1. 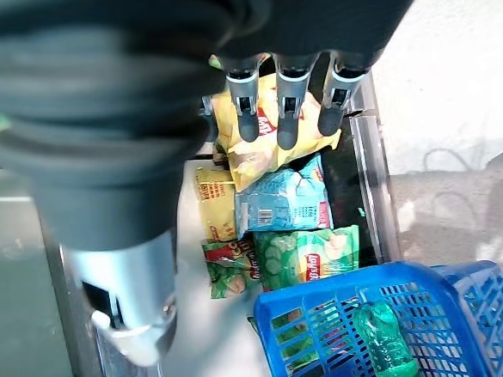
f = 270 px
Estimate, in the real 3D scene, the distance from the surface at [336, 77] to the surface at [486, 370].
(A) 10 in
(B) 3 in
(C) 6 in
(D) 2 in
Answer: (A) 10 in
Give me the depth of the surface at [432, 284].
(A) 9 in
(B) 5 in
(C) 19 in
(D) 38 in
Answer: (A) 9 in
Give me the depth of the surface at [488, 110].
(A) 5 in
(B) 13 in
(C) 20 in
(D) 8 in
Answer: (C) 20 in
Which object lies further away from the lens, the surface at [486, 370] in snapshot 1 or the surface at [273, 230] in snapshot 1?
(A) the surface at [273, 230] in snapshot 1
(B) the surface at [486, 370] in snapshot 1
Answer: (A) the surface at [273, 230] in snapshot 1
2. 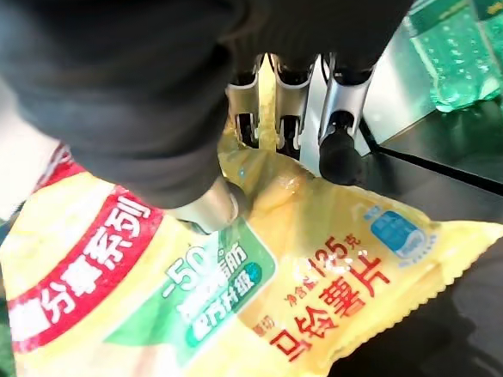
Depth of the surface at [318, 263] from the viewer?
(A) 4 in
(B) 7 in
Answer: (A) 4 in
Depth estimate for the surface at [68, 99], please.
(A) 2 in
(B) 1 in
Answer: (A) 2 in
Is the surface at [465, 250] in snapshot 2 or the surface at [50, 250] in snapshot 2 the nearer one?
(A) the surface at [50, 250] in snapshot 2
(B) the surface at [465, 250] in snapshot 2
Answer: (B) the surface at [465, 250] in snapshot 2
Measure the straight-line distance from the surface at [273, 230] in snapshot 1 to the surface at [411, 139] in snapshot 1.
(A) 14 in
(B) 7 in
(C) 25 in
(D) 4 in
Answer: (A) 14 in
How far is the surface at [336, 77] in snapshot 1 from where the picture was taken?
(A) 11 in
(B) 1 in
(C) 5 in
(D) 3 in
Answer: (C) 5 in
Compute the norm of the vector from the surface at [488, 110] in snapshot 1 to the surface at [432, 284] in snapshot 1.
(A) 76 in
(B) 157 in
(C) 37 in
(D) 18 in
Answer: (D) 18 in
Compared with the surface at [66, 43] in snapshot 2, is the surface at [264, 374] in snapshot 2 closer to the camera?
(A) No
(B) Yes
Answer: (A) No
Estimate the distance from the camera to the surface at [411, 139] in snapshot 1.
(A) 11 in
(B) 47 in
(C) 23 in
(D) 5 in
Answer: (C) 23 in
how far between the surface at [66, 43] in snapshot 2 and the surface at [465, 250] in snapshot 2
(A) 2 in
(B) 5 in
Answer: (B) 5 in
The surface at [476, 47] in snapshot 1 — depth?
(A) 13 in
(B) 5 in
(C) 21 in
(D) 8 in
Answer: (C) 21 in
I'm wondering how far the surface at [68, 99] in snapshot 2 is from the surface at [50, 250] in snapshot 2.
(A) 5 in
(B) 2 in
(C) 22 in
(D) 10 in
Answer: (A) 5 in
